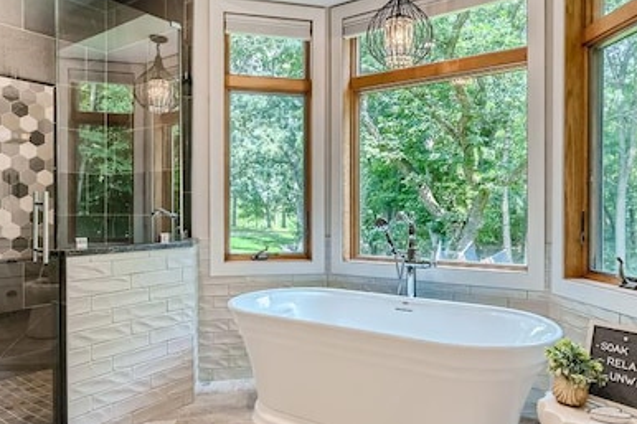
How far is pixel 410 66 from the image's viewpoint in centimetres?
314

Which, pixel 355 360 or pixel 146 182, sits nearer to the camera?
pixel 355 360

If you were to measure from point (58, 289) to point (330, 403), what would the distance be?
1.49 metres

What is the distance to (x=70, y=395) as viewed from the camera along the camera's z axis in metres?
2.56

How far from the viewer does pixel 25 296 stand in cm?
296

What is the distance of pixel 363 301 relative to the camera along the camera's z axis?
3.05 meters

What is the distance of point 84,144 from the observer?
341 cm

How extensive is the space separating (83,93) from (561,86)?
298 cm

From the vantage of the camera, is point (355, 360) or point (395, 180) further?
point (395, 180)

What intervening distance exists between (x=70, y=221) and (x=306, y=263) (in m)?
1.51

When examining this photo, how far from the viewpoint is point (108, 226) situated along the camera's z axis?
3.29 m

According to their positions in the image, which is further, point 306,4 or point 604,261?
point 306,4

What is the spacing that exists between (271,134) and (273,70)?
0.46 metres

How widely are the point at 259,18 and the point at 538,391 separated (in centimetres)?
301

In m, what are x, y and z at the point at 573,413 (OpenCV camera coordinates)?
(0.87, 0.69, 1.64)

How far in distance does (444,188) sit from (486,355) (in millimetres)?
1454

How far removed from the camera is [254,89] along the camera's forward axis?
11.7 ft

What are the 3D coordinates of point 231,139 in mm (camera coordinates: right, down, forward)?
(-601, -511, 3567)

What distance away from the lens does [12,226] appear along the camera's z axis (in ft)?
10.2

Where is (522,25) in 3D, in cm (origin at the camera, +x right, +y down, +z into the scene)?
(121, -110, 289)

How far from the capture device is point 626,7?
2271 millimetres
